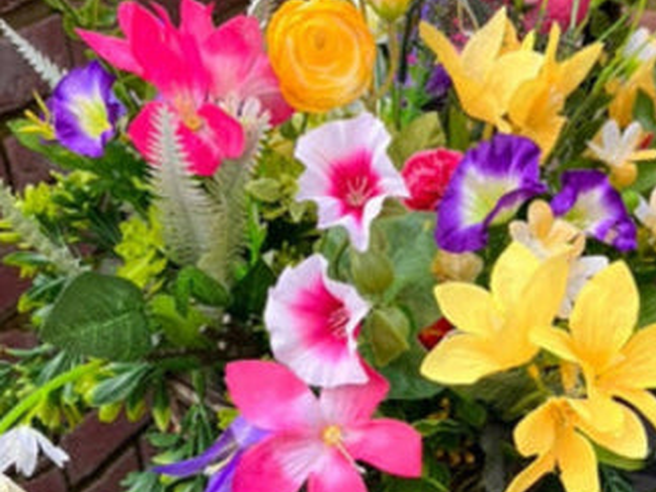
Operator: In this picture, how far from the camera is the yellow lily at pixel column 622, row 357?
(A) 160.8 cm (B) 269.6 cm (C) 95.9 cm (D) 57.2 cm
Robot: (C) 95.9 cm
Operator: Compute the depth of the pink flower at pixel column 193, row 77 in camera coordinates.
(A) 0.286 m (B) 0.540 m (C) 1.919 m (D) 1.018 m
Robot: (D) 1.018 m
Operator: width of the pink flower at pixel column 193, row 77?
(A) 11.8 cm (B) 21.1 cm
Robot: (A) 11.8 cm
